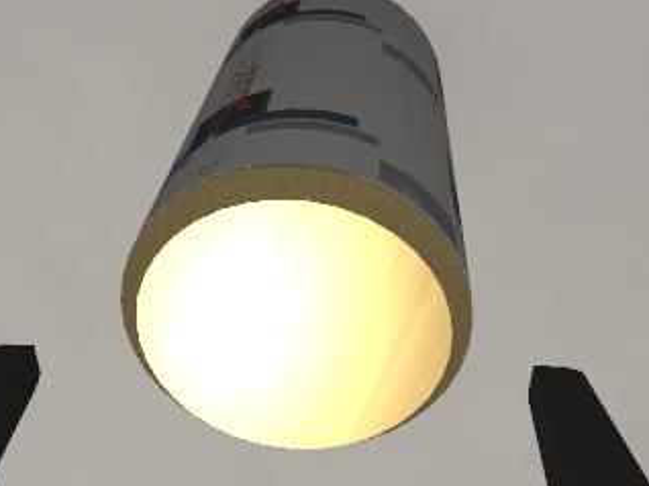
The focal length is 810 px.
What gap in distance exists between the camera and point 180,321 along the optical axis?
14.8cm

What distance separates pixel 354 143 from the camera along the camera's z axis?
0.145 metres

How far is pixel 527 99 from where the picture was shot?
249 millimetres

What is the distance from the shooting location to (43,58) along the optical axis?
0.253m

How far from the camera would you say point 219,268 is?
0.141 m

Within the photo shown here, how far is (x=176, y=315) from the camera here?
0.484ft

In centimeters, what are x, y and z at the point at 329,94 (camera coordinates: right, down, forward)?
(0.1, -2.9, 16.1)

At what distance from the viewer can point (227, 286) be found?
0.143m

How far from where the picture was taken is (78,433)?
342 millimetres

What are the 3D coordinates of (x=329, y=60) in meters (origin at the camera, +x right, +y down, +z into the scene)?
(0.001, -0.040, 0.177)

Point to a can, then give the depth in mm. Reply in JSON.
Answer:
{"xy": [309, 231], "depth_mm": 136}
